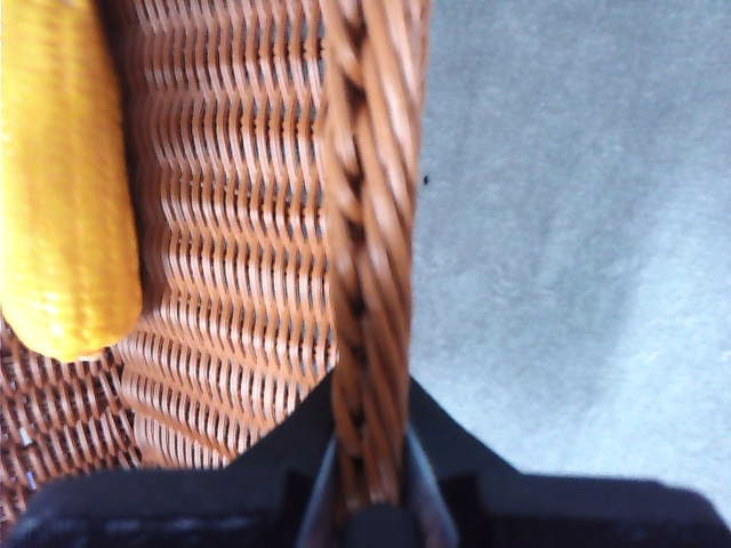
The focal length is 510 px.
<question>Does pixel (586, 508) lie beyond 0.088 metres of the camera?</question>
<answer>no</answer>
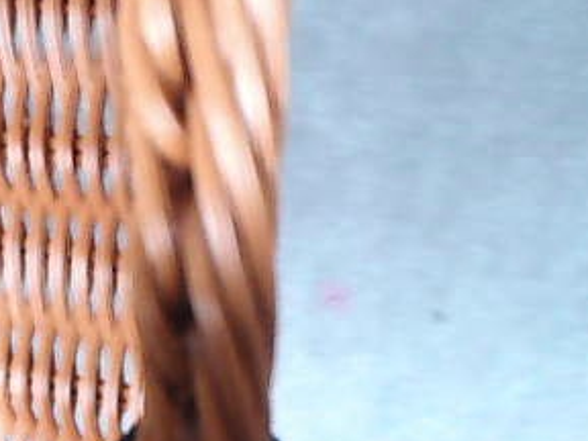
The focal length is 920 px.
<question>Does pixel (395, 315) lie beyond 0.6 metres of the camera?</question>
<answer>no</answer>
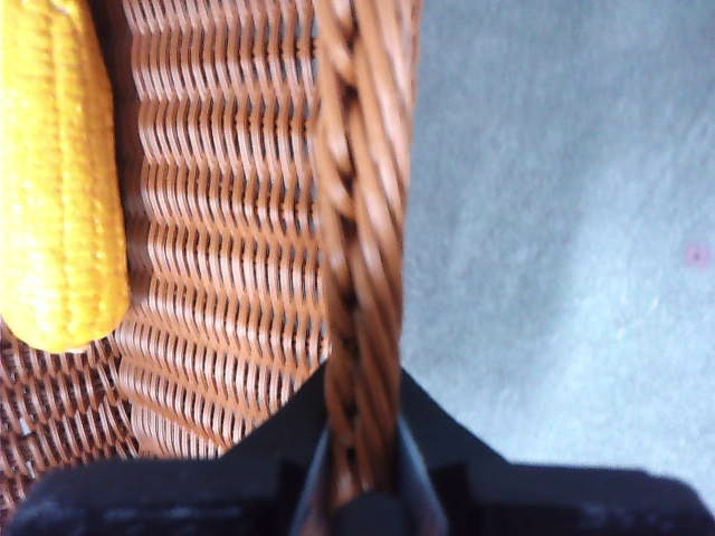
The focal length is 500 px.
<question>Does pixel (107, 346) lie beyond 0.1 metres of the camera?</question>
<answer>yes</answer>
